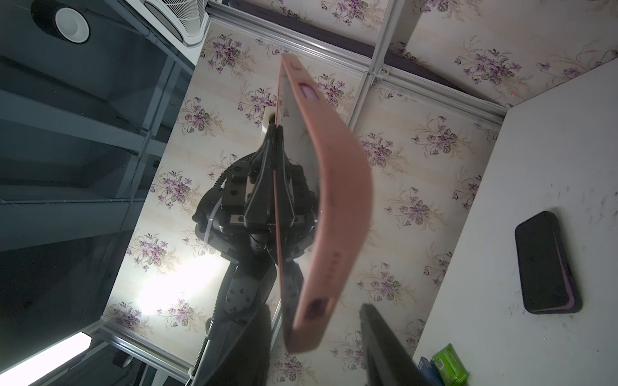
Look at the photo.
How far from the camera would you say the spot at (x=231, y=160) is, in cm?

70.8 cm or so.

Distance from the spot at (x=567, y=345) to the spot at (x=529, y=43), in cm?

About 50.5 cm.

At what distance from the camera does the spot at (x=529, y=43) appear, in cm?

Close to 43.9 cm.

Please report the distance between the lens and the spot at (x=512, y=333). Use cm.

That's 36.1 cm.

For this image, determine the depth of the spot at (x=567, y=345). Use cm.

28.7 cm or so.

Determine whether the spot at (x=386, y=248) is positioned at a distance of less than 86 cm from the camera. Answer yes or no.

Yes.

